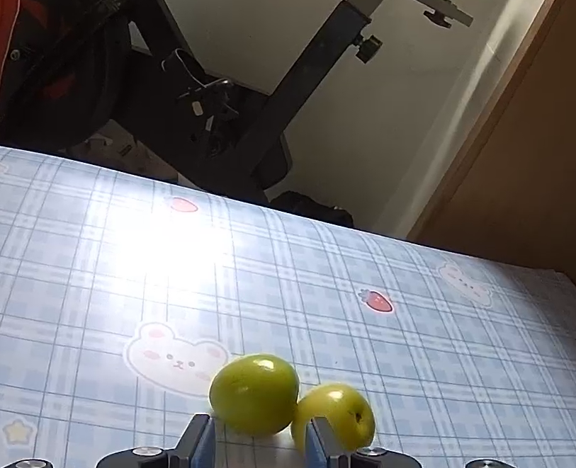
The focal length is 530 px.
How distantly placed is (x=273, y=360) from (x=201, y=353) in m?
0.063

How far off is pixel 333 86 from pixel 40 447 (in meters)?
1.103

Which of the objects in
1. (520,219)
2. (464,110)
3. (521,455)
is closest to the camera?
(521,455)

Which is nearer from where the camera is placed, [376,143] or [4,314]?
[4,314]

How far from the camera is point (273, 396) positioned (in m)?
0.261

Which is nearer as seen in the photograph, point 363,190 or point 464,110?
point 464,110

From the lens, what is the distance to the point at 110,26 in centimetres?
96.3

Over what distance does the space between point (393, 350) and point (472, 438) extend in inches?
3.52

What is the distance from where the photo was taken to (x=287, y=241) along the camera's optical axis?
45.1cm

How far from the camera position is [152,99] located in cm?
104.6

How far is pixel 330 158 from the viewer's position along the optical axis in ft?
4.232

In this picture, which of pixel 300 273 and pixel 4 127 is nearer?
pixel 300 273

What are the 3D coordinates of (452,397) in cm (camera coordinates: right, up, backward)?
(12.5, -11.9, -36.8)

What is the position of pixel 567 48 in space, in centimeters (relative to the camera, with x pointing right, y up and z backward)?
(32.2, 22.2, -52.2)

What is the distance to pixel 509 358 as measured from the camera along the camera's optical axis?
43.7 cm

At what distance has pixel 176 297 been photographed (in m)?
0.345

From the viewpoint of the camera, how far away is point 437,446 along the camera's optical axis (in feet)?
1.065

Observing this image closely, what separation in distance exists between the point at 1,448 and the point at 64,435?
3.4 cm

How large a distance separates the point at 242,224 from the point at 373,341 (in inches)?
5.84

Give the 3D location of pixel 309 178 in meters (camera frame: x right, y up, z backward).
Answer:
(0.055, 0.139, -1.321)

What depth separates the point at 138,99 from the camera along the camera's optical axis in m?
1.063

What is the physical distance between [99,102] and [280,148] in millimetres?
402

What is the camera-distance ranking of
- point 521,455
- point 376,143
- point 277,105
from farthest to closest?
point 376,143 → point 277,105 → point 521,455
